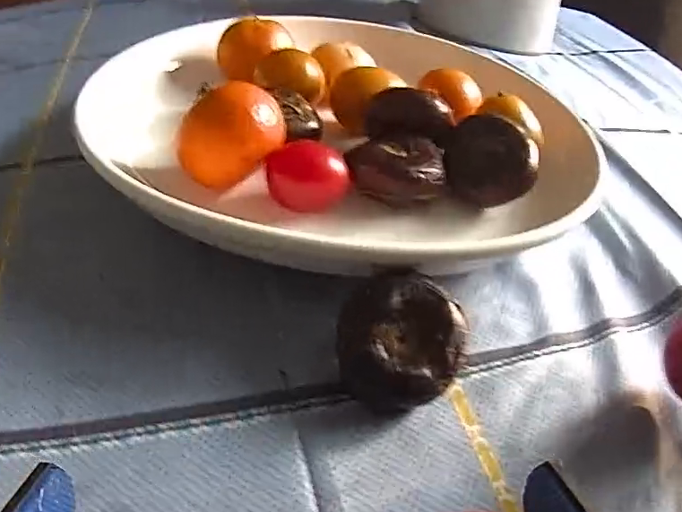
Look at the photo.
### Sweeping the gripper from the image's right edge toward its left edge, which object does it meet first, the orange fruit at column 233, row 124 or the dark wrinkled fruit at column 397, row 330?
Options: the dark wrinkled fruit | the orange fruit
the dark wrinkled fruit

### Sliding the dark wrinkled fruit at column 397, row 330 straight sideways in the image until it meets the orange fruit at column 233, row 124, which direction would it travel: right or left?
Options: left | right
left

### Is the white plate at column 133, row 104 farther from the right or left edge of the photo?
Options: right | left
right

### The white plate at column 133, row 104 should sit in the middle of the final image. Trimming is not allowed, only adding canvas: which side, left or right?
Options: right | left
left

